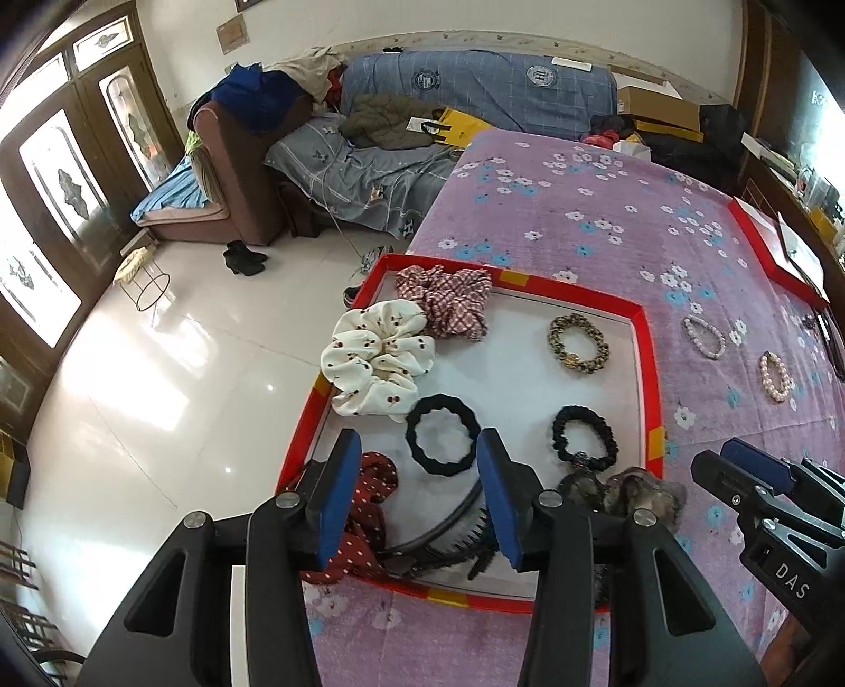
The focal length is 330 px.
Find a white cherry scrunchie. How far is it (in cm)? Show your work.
Location: (375, 364)
Edge pixels: (322, 352), (433, 363)
Apparent span = √((433 - 322)² + (363 - 352)²) = 112 px
Actual span ≈ 8.4 cm
Depth = focal length × actual span / apparent span = 330 × 8.4 / 112 = 24.8 cm
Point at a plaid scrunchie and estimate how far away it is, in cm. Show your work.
Location: (449, 301)
Edge pixels: (397, 297), (486, 305)
Apparent span = √((486 - 397)² + (305 - 297)²) = 89 px
Actual span ≈ 7.5 cm
Depth = focal length × actual span / apparent span = 330 × 7.5 / 89 = 27.8 cm
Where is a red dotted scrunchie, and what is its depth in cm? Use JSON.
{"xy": [369, 507], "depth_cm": 17.4}
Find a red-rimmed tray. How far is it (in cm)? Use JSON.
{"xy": [647, 370], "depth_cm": 23.6}
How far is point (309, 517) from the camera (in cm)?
7.2
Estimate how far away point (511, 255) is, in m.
0.343
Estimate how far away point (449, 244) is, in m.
0.350
